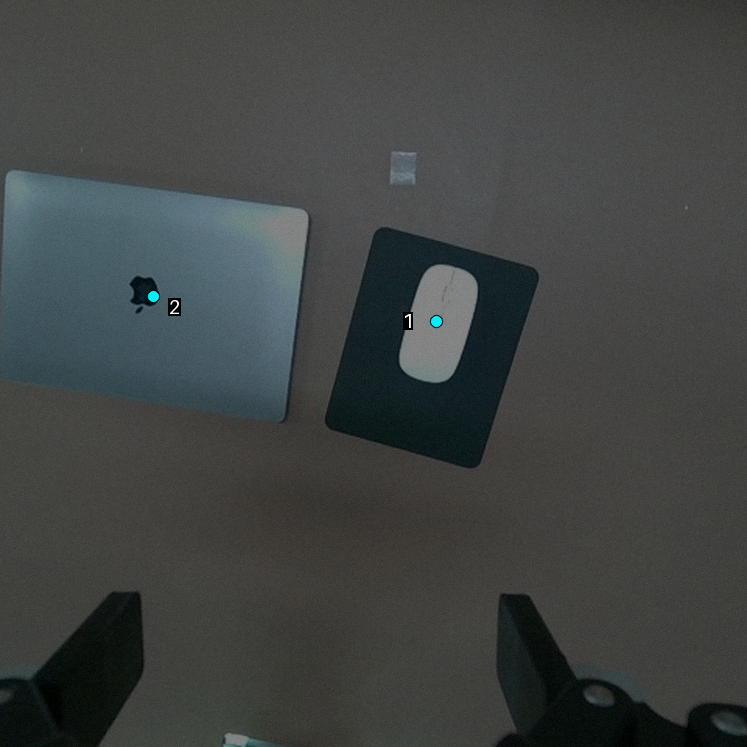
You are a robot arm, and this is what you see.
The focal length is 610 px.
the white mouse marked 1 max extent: 11.4 cm
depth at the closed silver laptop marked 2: 58.7 cm
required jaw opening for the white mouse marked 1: 5.9 cm
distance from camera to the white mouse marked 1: 58.5 cm
